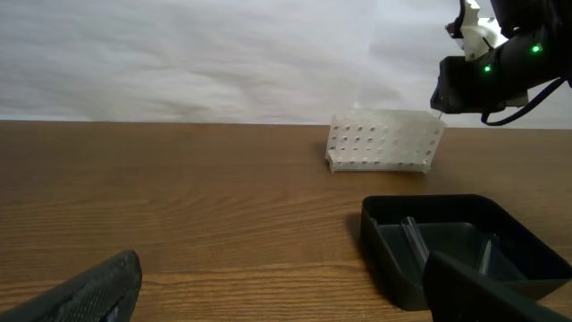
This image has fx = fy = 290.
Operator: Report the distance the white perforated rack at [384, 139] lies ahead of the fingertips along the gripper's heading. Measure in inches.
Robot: 15.0 inches along the approach axis.
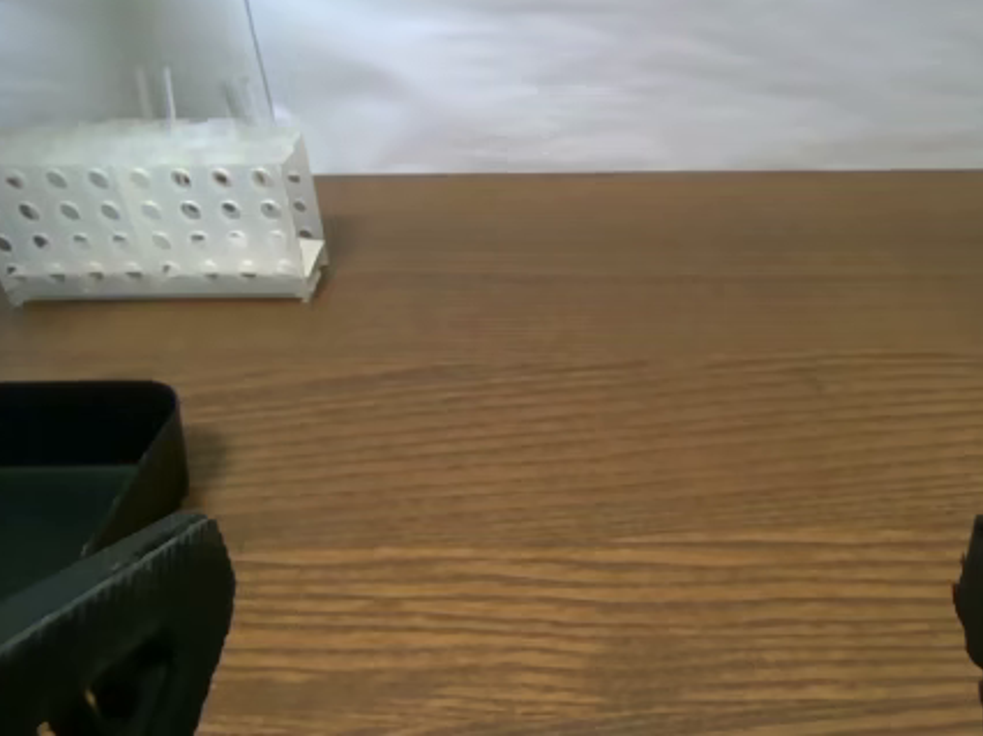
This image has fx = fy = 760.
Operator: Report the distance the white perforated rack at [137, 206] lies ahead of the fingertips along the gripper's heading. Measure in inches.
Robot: 11.9 inches along the approach axis.
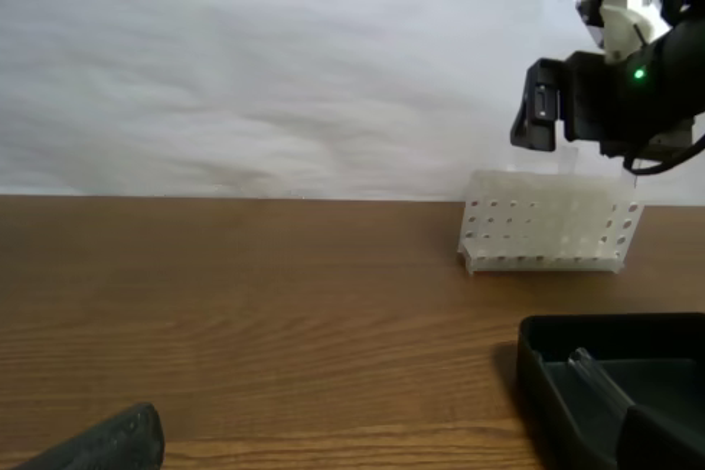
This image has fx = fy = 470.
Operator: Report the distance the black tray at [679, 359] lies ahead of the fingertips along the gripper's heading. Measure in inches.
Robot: 9.8 inches along the approach axis.
